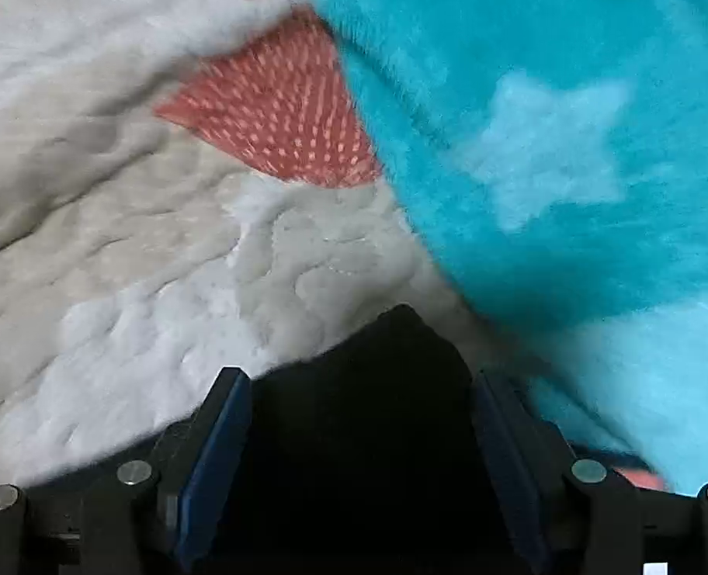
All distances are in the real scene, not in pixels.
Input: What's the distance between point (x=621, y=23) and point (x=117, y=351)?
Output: Approx. 0.193 m
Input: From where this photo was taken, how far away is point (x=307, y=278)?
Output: Approx. 0.165 m
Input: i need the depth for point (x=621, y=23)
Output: Approx. 0.118 m
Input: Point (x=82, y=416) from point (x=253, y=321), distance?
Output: Approx. 0.066 m
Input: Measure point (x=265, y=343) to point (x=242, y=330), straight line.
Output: Approx. 0.008 m
